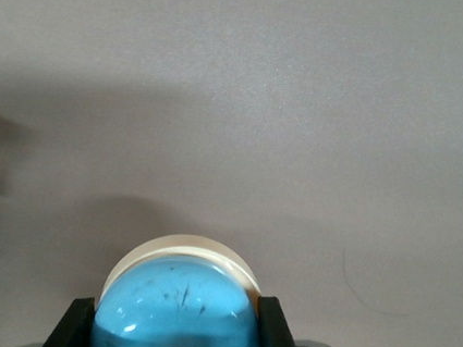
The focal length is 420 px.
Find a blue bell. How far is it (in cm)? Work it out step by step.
Position in the image: (175, 330)
Endpoints: (92, 328), (258, 328)
Span in the image = 258 − 92 = 166 px
Real span ≈ 5.4 cm
Depth = focal length × real span ÷ span in the image = 420 × 5.4 ÷ 166 = 13.7 cm
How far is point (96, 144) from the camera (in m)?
0.225
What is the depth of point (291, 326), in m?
0.257
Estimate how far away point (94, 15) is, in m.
0.215
